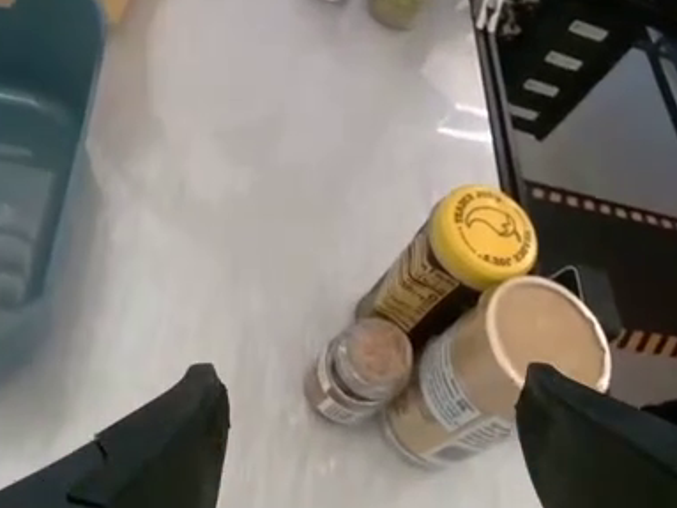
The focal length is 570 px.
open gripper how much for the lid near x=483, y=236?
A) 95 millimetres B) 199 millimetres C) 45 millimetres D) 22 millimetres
C
